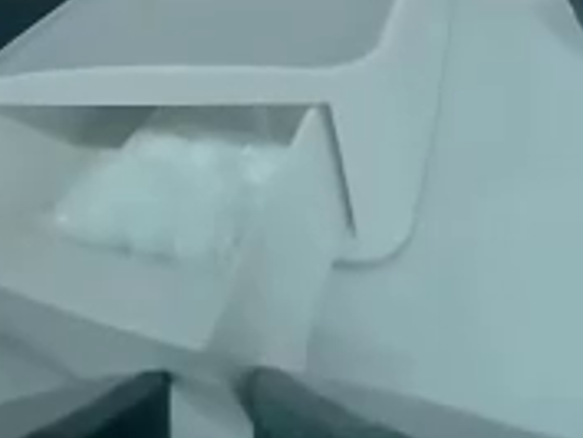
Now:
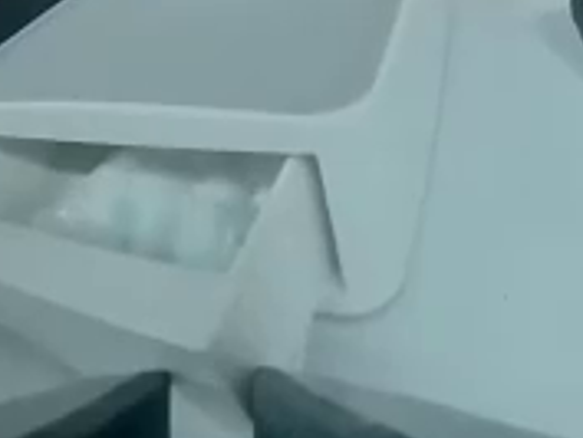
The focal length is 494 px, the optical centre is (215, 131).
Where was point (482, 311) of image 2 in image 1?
[482, 260]
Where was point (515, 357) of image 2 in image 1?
[513, 300]
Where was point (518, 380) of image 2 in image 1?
[517, 320]
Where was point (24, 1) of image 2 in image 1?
out of view
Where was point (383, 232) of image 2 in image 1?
[388, 182]
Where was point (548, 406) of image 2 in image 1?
[545, 343]
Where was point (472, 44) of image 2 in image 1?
[473, 26]
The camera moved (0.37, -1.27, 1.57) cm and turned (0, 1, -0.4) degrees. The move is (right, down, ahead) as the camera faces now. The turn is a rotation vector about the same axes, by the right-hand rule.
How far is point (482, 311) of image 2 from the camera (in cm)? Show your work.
Same point in image 1: (482, 260)
Lens distortion: too large to triangulate
Estimated depth ≈ 14.6 cm
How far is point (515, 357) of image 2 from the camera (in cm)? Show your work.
Same point in image 1: (513, 300)
Lens distortion: too large to triangulate
Estimated depth ≈ 13.0 cm
